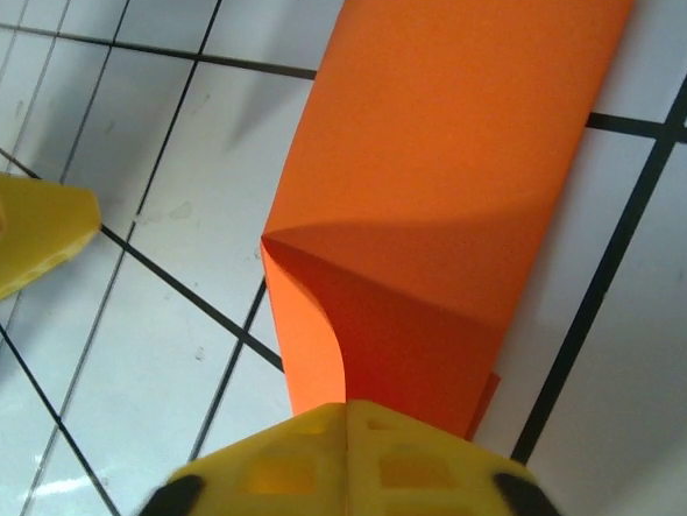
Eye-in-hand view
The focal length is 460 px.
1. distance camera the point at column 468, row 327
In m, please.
about 0.121 metres
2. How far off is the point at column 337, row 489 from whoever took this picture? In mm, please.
about 61 millimetres
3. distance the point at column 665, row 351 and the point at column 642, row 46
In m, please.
about 0.072 metres
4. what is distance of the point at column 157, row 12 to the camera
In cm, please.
about 25.4 centimetres
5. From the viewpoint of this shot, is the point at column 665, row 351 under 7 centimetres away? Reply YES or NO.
NO
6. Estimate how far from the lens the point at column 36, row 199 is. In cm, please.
about 17.1 centimetres
